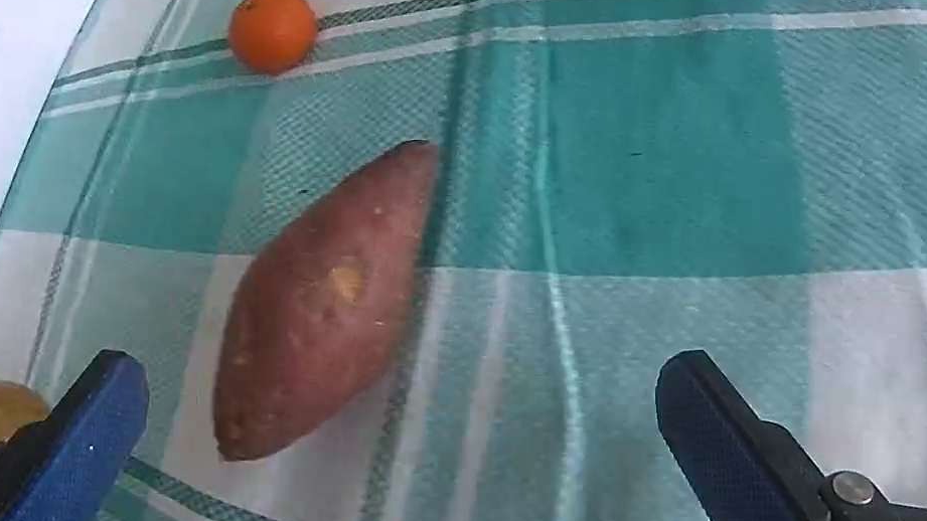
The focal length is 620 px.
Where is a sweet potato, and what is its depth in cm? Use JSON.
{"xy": [323, 298], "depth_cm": 13.6}
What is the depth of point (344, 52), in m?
0.221
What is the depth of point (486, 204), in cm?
16.5
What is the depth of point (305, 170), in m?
0.203
